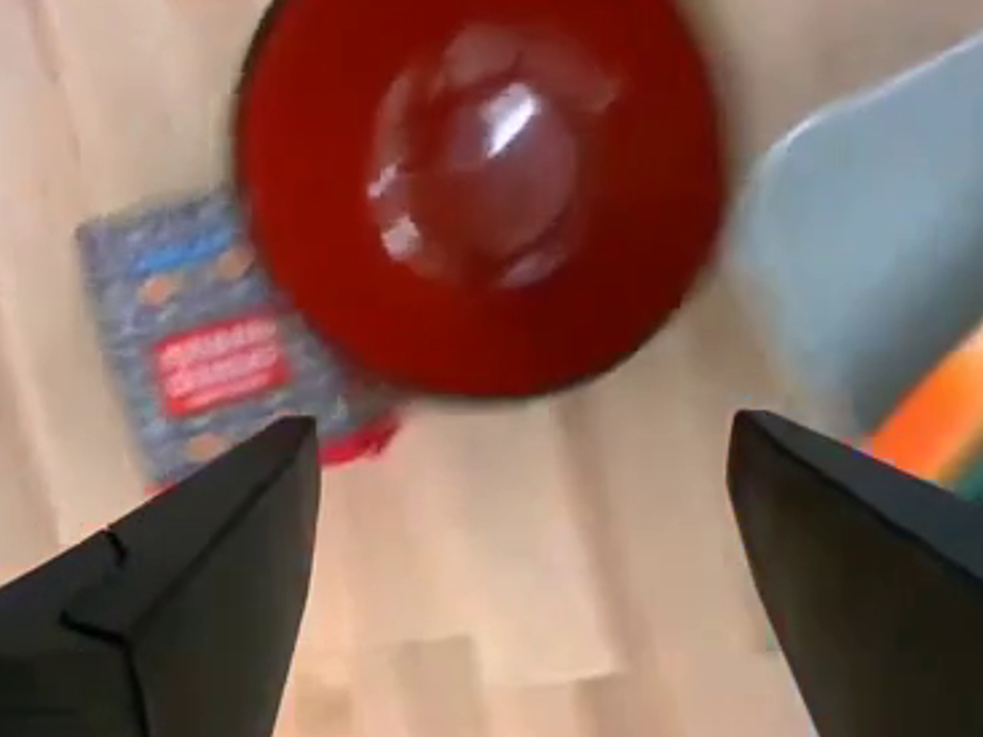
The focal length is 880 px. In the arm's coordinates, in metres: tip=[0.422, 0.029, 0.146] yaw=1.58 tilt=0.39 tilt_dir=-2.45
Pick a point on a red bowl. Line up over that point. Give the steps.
Red bowl: at (480, 143)
Spot straight below the gripper: (607, 374)
Offset right in the picture ~ -0.035 m
Offset up in the picture ~ 0.055 m
Picture right, in the arm's axes = (cos(yaw), sin(yaw)) = (cos(1.58), sin(1.58)) = (-0.009, 1.000)
Picture up, in the arm's axes = (-sin(yaw), cos(yaw)) = (-1.000, -0.009)
Move = offset right * picture right + offset up * picture up = -0.035 * (-0.009, 1.000) + 0.055 * (-1.000, -0.009) = (-0.055, -0.035) m
New position = tip + move = (0.422, 0.029) + (-0.055, -0.035) = (0.367, -0.006) m
Distance to move = sqrt((-0.055)**2 + (-0.035)**2) = 0.065 m
Lined up already (within 0.02 m)? 0.065 >= 0.02, so no
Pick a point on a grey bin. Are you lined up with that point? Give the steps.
Grey bin: at (869, 239)
Spot straight below the gripper: (607, 374)
Offset right in the picture ~ 0.065 m
Offset up in the picture ~ 0.030 m
Picture right, in the arm's axes = (cos(yaw), sin(yaw)) = (cos(1.58), sin(1.58)) = (-0.009, 1.000)
Picture up, in the arm's axes = (-sin(yaw), cos(yaw)) = (-1.000, -0.009)
Move = offset right * picture right + offset up * picture up = 0.065 * (-0.009, 1.000) + 0.030 * (-1.000, -0.009) = (-0.031, 0.065) m
New position = tip + move = (0.422, 0.029) + (-0.031, 0.065) = (0.391, 0.094) m
Distance to move = sqrt((-0.031)**2 + 0.065**2) = 0.072 m
Lined up (within 0.02 m)? 0.072 >= 0.02, so no
